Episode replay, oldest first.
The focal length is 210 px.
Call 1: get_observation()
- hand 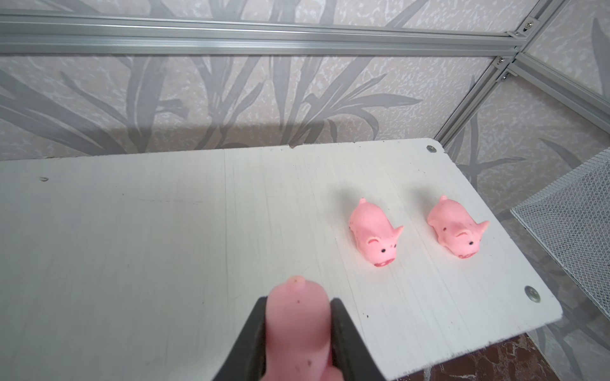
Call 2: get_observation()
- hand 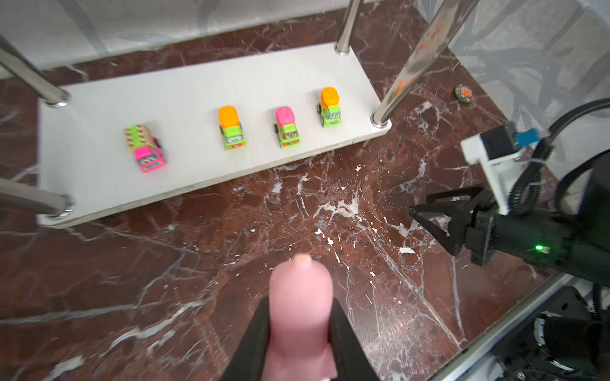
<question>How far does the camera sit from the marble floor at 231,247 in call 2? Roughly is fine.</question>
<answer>332 mm</answer>
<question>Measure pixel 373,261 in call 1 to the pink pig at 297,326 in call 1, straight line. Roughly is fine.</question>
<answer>109 mm</answer>
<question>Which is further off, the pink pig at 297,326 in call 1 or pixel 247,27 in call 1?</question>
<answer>pixel 247,27 in call 1</answer>
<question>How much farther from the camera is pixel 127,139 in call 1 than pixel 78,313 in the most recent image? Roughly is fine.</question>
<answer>107 mm</answer>
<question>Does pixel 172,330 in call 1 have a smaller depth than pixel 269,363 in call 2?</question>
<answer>no</answer>
